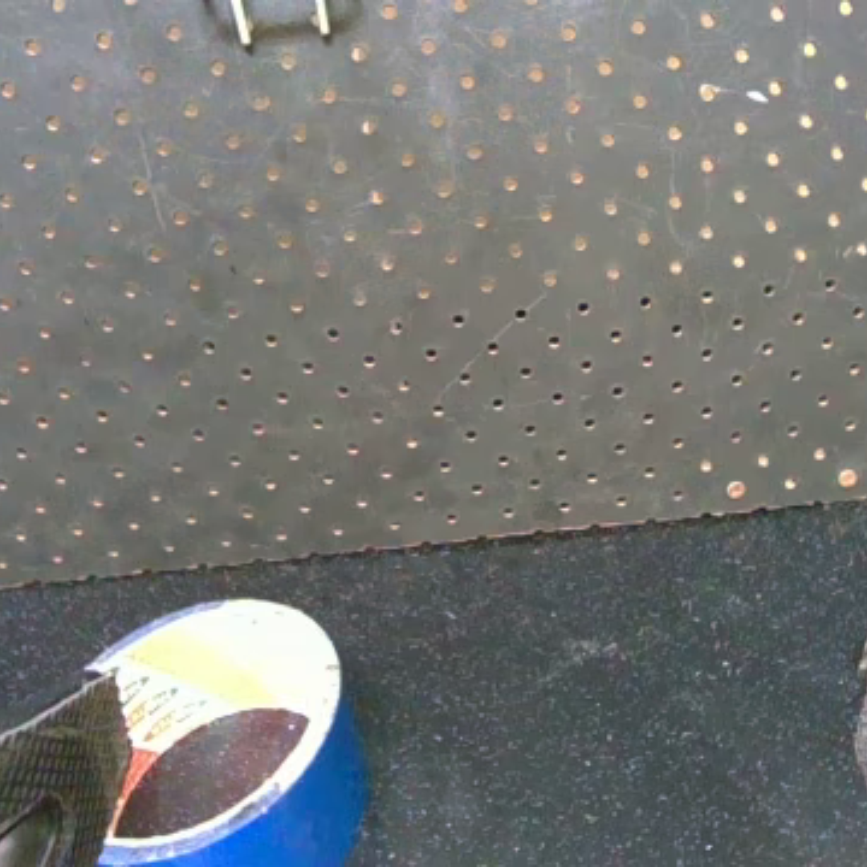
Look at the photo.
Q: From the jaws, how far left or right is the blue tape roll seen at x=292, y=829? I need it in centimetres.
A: 5 cm left.
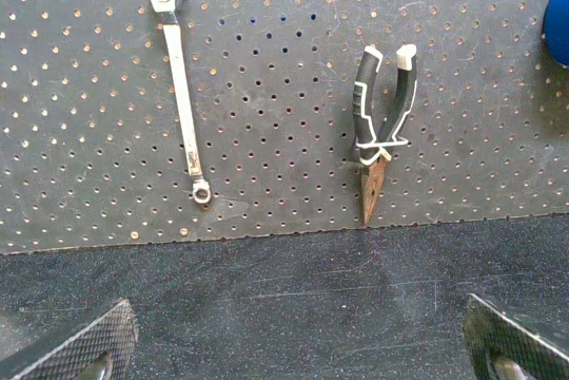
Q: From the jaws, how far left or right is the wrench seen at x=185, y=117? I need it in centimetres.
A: 11 cm left.
